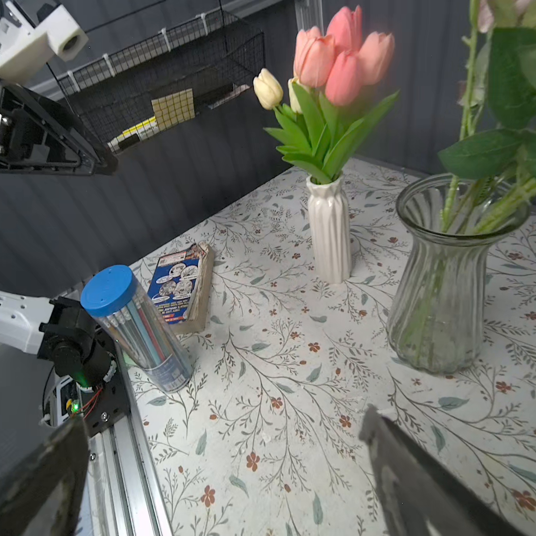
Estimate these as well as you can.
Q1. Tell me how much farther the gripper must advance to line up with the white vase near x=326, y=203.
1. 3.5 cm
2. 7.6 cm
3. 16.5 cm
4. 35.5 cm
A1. 4

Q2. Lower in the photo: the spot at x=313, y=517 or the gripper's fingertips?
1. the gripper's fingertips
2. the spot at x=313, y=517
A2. 2

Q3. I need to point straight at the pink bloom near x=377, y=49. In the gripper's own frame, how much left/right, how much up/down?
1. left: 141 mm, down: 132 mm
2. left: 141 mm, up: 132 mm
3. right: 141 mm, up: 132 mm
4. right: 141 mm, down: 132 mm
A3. 3

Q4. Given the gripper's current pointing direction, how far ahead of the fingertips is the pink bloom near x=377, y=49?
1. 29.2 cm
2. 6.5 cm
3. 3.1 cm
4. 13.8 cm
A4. 1

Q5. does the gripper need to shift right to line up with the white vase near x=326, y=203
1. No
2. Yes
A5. 2

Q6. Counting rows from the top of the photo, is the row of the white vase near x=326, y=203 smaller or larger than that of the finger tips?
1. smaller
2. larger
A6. 1

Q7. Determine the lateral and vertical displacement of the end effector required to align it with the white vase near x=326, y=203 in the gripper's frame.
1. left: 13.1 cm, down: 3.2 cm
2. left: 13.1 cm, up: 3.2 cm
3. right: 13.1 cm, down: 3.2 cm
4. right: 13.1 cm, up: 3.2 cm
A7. 3

